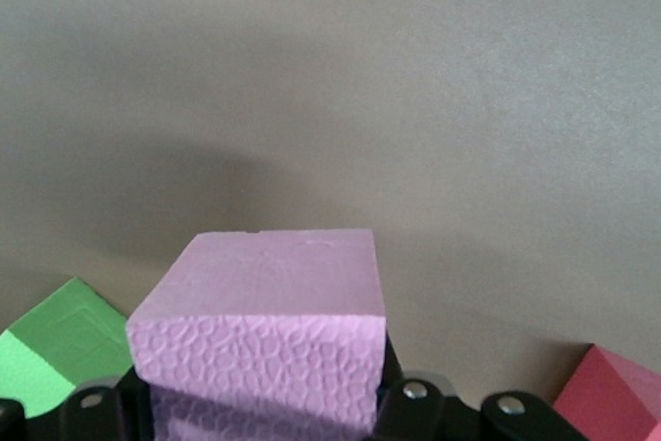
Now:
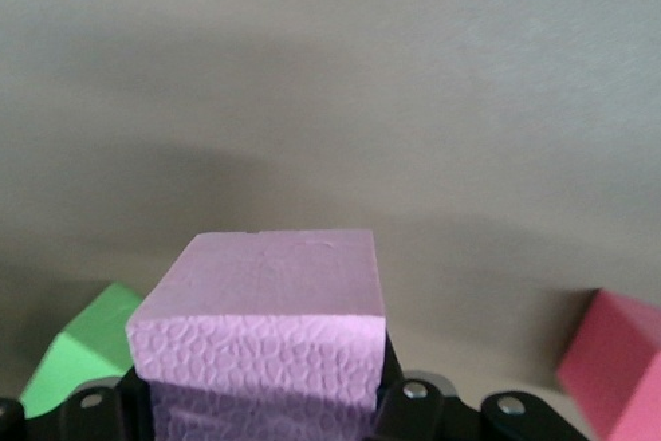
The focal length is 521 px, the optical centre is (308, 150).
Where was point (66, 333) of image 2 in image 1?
[12, 331]
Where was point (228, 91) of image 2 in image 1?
[223, 87]
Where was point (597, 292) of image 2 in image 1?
[590, 349]
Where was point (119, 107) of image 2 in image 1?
[103, 90]
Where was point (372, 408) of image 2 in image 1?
moved
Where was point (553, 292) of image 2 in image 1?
[543, 343]
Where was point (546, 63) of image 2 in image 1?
[566, 99]
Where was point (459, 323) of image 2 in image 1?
[440, 364]
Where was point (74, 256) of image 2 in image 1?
[33, 245]
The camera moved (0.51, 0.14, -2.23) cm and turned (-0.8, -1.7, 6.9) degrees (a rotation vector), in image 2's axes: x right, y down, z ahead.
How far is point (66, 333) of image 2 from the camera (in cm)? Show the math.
Same point in image 1: (12, 331)
Lens distortion: small
Corrected for the turn = (12, 331) rotated by (0.8, 1.7, -6.9) degrees = (56, 353)
Parallax in y = 353 - 333 = 20 px
Pixels from centre = 353 - 150 = 203 px
Depth = (focal length * move down - pixels from centre * move ahead) / parallax = (521 * 0.14 - 203 * (-2.23)) / 20 = (72.94 - (-452.69)) / 20 = 525.63 / 20 = 26.3 cm
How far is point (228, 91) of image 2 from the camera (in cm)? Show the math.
Same point in image 1: (223, 87)
Lens distortion: small
Corrected for the turn = (223, 87) rotated by (0.8, 1.7, -6.9) degrees = (231, 90)
Parallax in x = 231 - 228 = 3 px, too small to triangulate
Depth by eye ~ 29.0 cm
